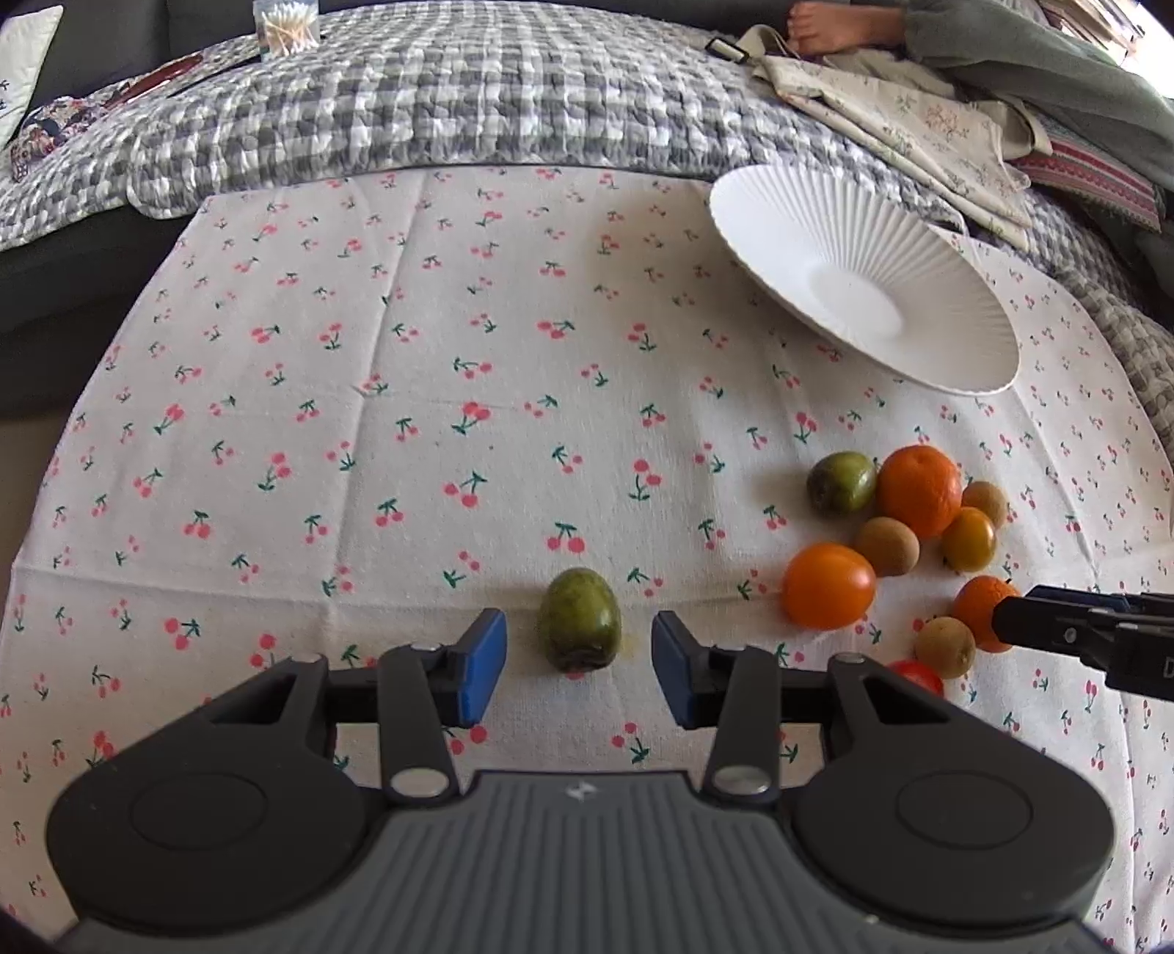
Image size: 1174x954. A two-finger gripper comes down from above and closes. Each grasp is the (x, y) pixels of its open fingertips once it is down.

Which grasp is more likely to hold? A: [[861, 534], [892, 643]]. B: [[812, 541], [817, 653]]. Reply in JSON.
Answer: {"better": "B", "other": "misses"}

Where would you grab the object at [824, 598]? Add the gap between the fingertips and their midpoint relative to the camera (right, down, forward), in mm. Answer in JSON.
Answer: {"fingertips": [[812, 536], [823, 658]], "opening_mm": 50, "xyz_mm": [92, 39, 194]}

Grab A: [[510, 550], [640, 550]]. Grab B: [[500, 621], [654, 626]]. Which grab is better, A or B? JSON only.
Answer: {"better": "B", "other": "misses"}

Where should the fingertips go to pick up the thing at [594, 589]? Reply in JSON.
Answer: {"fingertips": [[508, 624], [645, 625]]}

